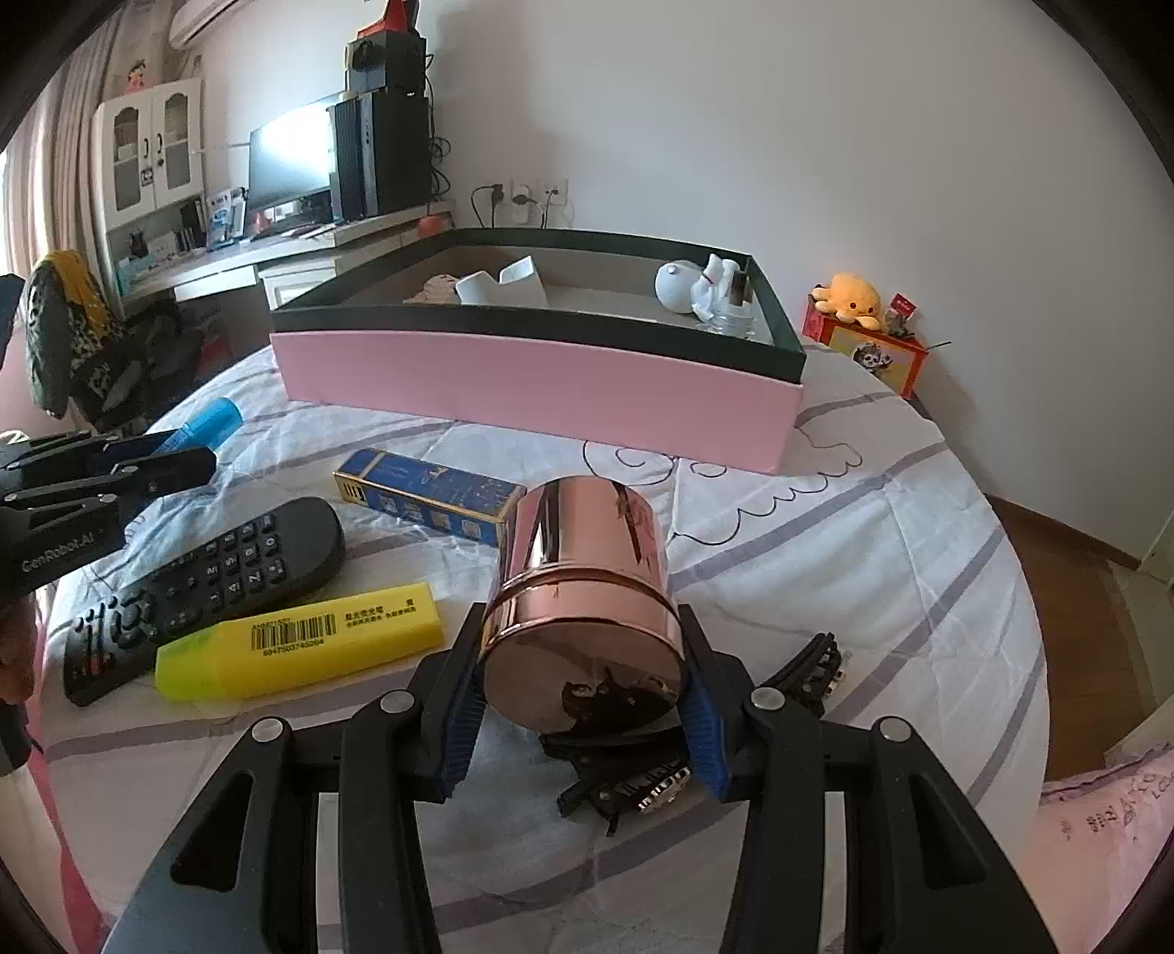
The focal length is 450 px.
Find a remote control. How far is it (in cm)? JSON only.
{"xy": [206, 587], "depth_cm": 11.6}
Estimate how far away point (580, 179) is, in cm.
102.9
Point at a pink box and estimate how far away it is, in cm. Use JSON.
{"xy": [544, 389], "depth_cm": 19.3}
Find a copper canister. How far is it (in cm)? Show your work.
Location: (588, 587)
Edges: (483, 618), (666, 587)
Apparent size = sqrt((666 - 483)^2 + (618 - 587)^2) = 186 px
True size: about 3.9 cm
Depth = focal length * true size / apparent size = 450 * 3.9 / 186 = 9.4 cm
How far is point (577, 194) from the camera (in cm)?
105.9
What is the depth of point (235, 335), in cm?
172.7
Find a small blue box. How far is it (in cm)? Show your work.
Location: (430, 495)
Edges: (419, 525), (434, 463)
Apparent size = sqrt((434 - 419)^2 + (525 - 463)^2) = 64 px
True size: about 2.4 cm
Depth = focal length * true size / apparent size = 450 * 2.4 / 64 = 16.9 cm
